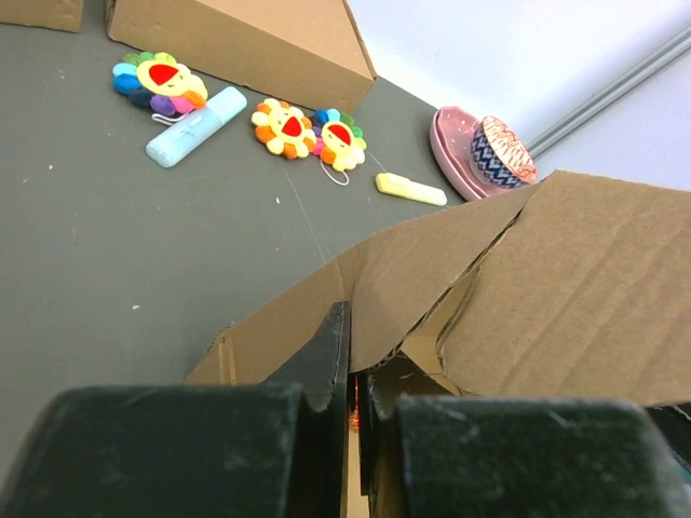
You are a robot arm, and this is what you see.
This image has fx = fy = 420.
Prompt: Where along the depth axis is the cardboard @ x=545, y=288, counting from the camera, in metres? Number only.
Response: 0.083

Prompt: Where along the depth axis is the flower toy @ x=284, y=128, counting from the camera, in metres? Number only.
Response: 0.401

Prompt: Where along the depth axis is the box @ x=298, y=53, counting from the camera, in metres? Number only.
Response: 0.411

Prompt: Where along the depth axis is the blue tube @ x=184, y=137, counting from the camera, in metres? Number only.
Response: 0.326

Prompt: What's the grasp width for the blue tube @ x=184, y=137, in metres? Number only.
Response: 0.023

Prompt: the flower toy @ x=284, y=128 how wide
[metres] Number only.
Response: 0.065

